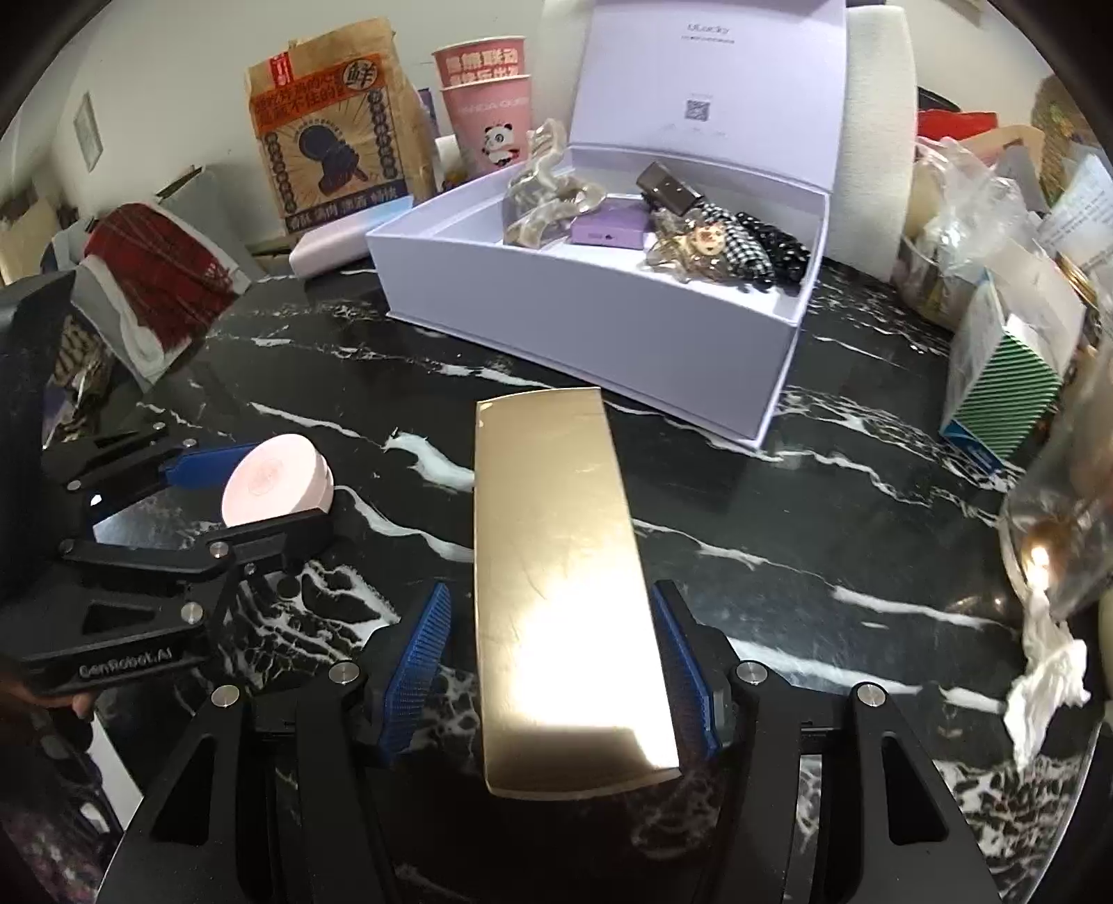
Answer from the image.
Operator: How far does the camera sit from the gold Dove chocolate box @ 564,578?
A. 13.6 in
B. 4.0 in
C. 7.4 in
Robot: B
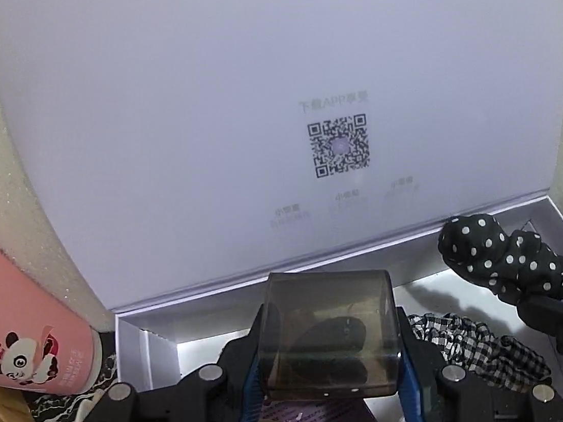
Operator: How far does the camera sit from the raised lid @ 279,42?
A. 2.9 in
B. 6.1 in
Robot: A
